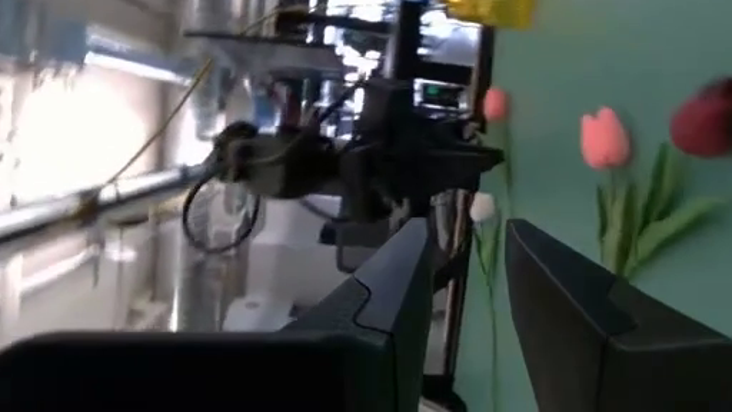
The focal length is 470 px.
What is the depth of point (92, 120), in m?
3.12
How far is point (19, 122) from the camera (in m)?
2.39
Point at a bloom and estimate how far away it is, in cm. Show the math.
Pixel: (605, 142)
Edges: (580, 142), (625, 134)
Size in the image = √((625 - 580)² + (142 - 134)²) = 46 px
Real size ≈ 3.3 cm
Depth = focal length · real size / size in the image = 470 · 3.3 / 46 = 33.7 cm
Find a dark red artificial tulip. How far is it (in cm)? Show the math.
Pixel: (711, 119)
Edges: (710, 85), (710, 156)
Size in the image = 156 - 85 = 71 px
Real size ≈ 3.7 cm
Depth = focal length · real size / size in the image = 470 · 3.7 / 71 = 24.5 cm
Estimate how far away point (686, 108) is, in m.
0.25
